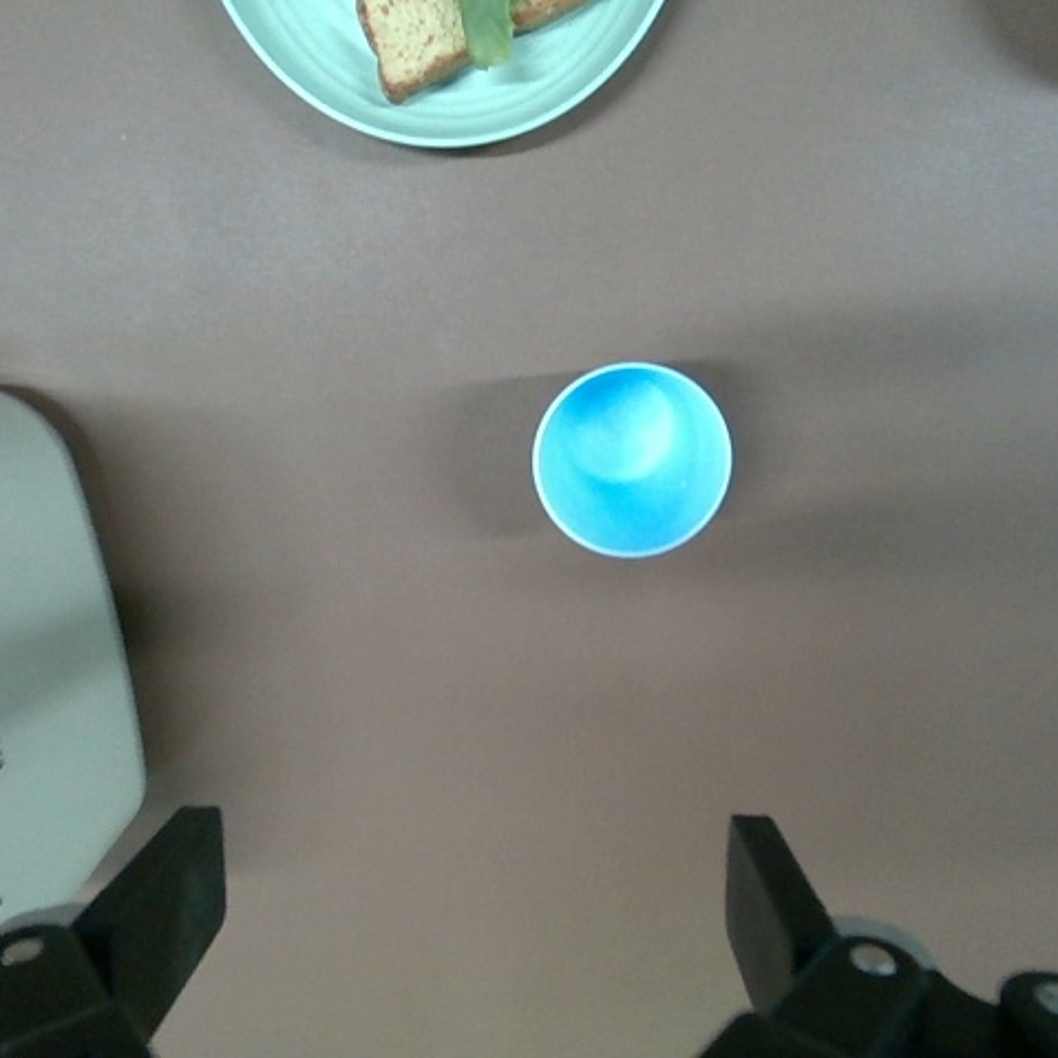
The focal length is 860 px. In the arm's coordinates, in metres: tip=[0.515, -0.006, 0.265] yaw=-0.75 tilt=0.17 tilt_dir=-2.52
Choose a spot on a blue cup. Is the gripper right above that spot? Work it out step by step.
Blue cup: at (635, 456)
Going straight down, the gripper lands at: (528, 523)
Offset right in the image ~ 0.051 m
Offset up in the image ~ 0.034 m
Image right, in the arm's axes = (cos(yaw), sin(yaw)) = (cos(-0.75), sin(-0.75)) = (0.732, -0.682)
Image up, in the arm's axes = (-sin(yaw), cos(yaw)) = (0.682, 0.732)
Move = offset right * image right + offset up * image up = 0.051 * (0.732, -0.682) + 0.034 * (0.682, 0.732) = (0.061, -0.010) m
New position = tip + move = (0.515, -0.006) + (0.061, -0.010) = (0.576, -0.016) m
Length of the move = sqrt(0.061**2 + (-0.010)**2) = 0.062 m
Lined up (within 0.02 m)? 0.062 >= 0.02, so no
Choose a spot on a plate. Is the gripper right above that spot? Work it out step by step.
Plate: at (310, 40)
Going straight down, the gripper lands at: (528, 523)
Offset right in the image ~ -0.087 m
Offset up in the image ~ 0.215 m
Image right, in the arm's axes = (cos(yaw), sin(yaw)) = (cos(-0.75), sin(-0.75)) = (0.732, -0.682)
Image up, in the arm's axes = (-sin(yaw), cos(yaw)) = (0.682, 0.732)
Move = offset right * image right + offset up * image up = -0.087 * (0.732, -0.682) + 0.215 * (0.682, 0.732) = (0.083, 0.217) m
New position = tip + move = (0.515, -0.006) + (0.083, 0.217) = (0.598, 0.211) m
Length of the move = sqrt(0.083**2 + 0.217**2) = 0.232 m
Lined up (within 0.02 m)? 0.232 >= 0.02, so no
